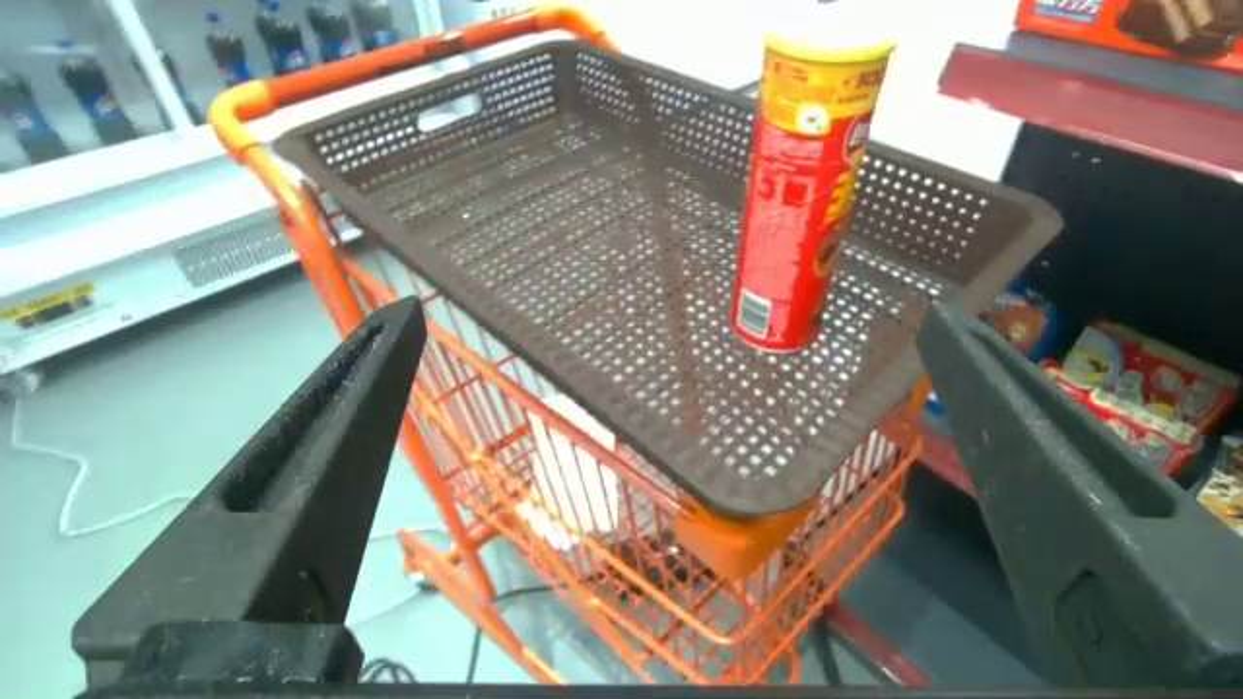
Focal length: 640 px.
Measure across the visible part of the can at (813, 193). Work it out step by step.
Real span ≈ 6.1 cm
Opposite edges: (748, 185), (850, 199)
Span in pixels = √((850 − 748)² + (199 − 185)²) = 103 px
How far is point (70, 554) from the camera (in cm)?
125.6
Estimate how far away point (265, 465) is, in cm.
8.5
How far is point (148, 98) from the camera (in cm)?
137.5
